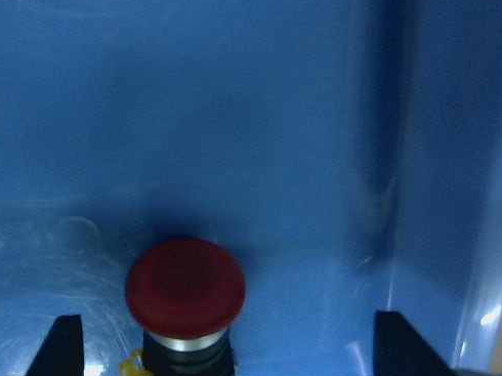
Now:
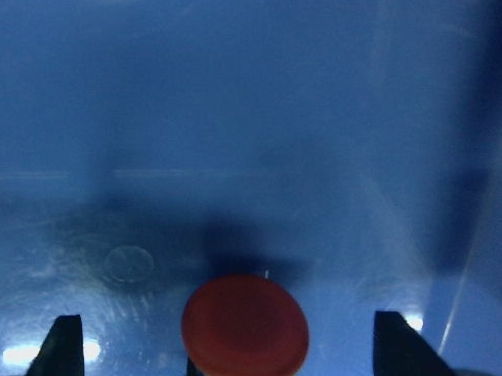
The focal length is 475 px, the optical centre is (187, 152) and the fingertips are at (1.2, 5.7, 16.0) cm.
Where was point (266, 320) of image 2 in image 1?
[205, 276]
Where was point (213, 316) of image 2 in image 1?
[155, 277]
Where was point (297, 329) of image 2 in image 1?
[233, 281]
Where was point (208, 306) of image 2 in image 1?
[149, 268]
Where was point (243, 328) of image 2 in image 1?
[183, 285]
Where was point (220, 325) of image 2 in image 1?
[162, 284]
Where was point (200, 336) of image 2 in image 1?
[142, 295]
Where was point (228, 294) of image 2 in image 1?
[170, 256]
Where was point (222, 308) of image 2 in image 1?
[164, 269]
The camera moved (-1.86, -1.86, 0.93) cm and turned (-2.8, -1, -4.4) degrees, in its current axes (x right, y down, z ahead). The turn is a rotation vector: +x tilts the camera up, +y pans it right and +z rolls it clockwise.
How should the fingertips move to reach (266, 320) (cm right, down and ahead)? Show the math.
Match in image 1: (205, 276)
Lens distortion: small
With the camera's turn undone = (205, 276) rotated by (2.8, 1, 4.4) degrees = (204, 253)
Shift in y = 253 - 320 = -67 px
Pixels from centre = 253 - 152 = 101 px
Depth = (focal length * move down - pixels from centre * move ahead) / shift = (475 * (-1.86) - 101 * 0.93) / (-67) = (-883.5 - 93.93) / (-67) = -977.43 / (-67) = 14.6 cm
Right of the camera = (x - centre x) * depth / focal length = (266 - 187) * 14.6 / 475 = 2.4 cm
Down from the camera = (y - centre y) * depth / focal length = (320 - 152) * 14.6 / 475 = 5.2 cm
Offset = (right, down, depth) - fingertips = (2.4, 5.2, 14.6) - (1.2, 5.7, 16.0) = (1.2, -0.5, -1.4) cm
If I closed now, would that point be between the fingertips? yes
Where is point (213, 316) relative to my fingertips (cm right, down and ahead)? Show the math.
Match in image 1: (155, 277)
Lens distortion: small
With the camera's turn undone = (155, 277) rotated by (2.8, 1, 4.4) degrees = (155, 250)
Shift in y = 250 - 316 = -66 px
Pixels from centre = 250 - 152 = 98 px
Depth = (focal length * move down - pixels from centre * move ahead) / shift = (475 * (-1.86) - 98 * 0.93) / (-66) = (-883.5 - 91.14) / (-66) = -974.64 / (-66) = 14.8 cm
Right of the camera = (x - centre x) * depth / focal length = (213 - 187) * 14.8 / 475 = 0.8 cm
Down from the camera = (y - centre y) * depth / focal length = (316 - 152) * 14.8 / 475 = 5.1 cm
Offset = (right, down, depth) - fingertips = (0.8, 5.1, 14.8) - (1.2, 5.7, 16.0) = (-0.4, -0.6, -1.2) cm
If I closed now, would that point be between the fingertips? yes
